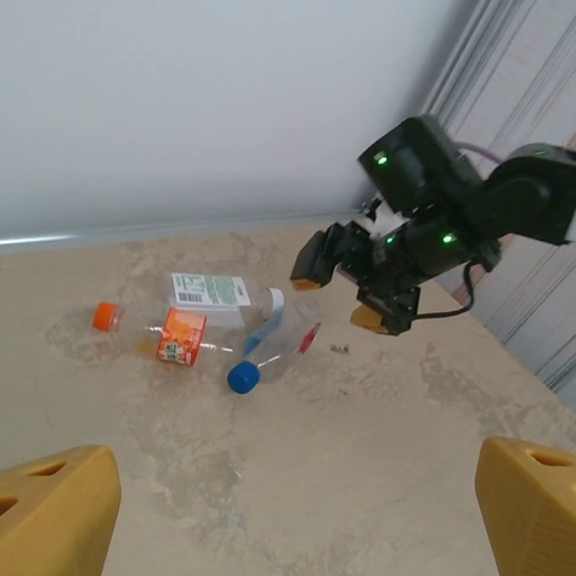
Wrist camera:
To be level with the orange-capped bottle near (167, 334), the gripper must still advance 353 millimetres.
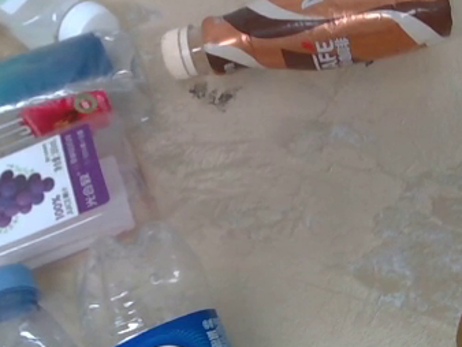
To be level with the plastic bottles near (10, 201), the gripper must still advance 163 millimetres.
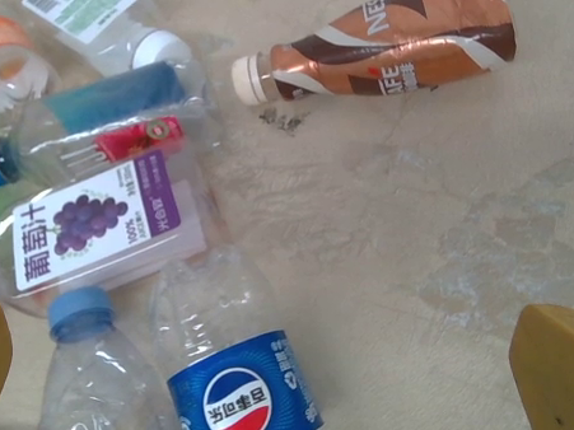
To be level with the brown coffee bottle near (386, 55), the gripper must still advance 205 millimetres.
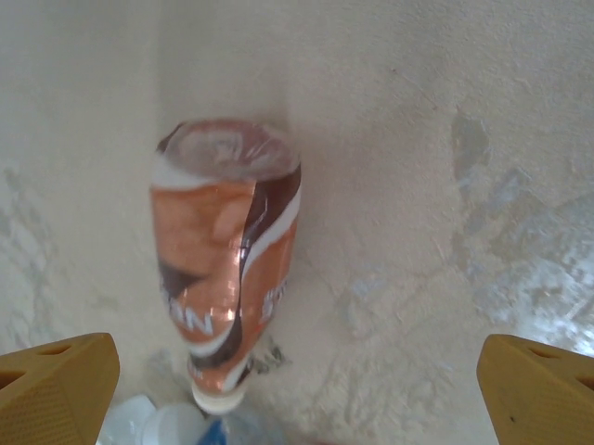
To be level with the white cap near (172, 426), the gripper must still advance 80 millimetres.
